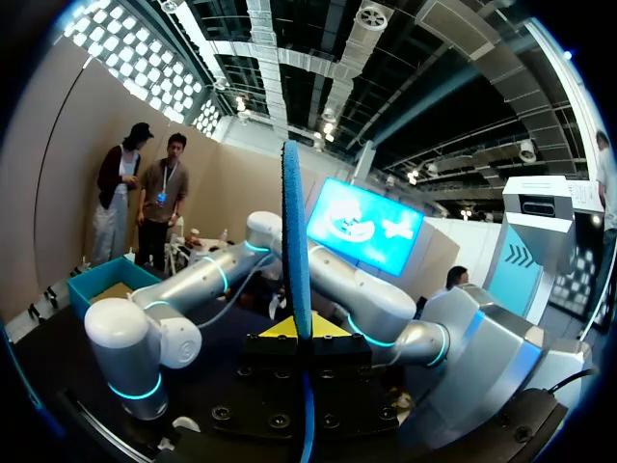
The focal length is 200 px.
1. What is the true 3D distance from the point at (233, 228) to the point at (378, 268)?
5.8 ft
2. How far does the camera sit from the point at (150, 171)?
5.2 ft
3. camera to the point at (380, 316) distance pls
1.1 ft
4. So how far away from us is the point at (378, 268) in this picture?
6.1 ft
